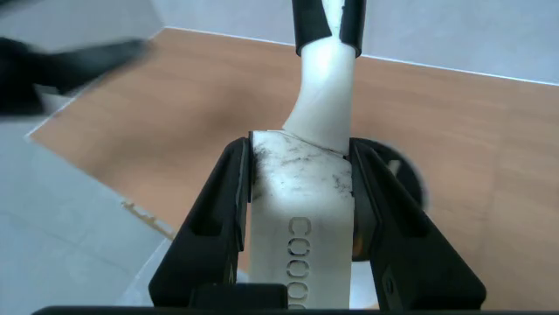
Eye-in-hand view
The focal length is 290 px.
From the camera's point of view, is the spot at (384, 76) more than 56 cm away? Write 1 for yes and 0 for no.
1
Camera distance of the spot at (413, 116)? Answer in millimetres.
About 624 mm.
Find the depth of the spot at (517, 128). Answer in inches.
21.8 in from the camera.
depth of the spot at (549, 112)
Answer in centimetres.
56.2 cm.
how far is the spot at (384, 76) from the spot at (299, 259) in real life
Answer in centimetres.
Close to 69.8 cm.
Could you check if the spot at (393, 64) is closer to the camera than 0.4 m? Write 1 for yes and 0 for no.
0
